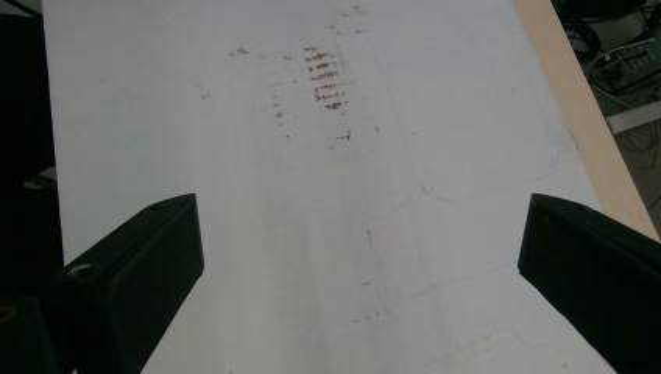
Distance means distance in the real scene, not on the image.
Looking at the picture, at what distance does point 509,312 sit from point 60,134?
16.54 inches

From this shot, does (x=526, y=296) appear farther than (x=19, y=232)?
No

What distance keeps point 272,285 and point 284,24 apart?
256mm

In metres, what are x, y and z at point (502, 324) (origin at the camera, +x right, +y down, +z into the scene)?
(0.158, 0.127, 0.309)

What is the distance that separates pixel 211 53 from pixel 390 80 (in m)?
0.179

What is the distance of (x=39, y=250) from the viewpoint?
1.198 ft

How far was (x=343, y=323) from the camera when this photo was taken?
0.924 ft

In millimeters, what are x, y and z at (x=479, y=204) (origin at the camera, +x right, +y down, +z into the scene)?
(148, 18, 336)

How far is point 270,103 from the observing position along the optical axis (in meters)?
0.319

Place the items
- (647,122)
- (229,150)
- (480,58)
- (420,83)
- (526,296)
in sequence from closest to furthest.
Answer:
(229,150)
(526,296)
(420,83)
(480,58)
(647,122)

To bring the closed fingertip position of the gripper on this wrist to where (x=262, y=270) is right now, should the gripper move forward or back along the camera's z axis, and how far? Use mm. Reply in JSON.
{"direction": "forward", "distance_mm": 168}

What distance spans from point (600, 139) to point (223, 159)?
442mm

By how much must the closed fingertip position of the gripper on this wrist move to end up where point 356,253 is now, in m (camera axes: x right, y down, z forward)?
(0.014, 0.052, 0.187)

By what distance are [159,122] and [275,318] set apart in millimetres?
194

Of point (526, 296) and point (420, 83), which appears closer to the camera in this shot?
point (526, 296)

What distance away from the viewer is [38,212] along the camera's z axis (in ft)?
1.273

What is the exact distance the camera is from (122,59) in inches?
11.86

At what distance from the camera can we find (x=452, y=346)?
0.966 feet

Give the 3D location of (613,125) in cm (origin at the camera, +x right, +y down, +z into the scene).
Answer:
(112.3, -24.2, 133.2)

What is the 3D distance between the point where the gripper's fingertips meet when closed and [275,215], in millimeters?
190

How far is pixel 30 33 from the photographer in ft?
1.357

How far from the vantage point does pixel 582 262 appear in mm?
75

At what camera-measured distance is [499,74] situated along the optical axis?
384 millimetres

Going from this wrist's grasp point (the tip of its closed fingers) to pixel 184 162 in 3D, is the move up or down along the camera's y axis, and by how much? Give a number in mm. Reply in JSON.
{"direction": "up", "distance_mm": 27}

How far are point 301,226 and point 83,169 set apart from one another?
0.183 m

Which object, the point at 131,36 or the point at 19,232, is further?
the point at 19,232

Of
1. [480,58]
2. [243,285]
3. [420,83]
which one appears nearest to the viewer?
[243,285]
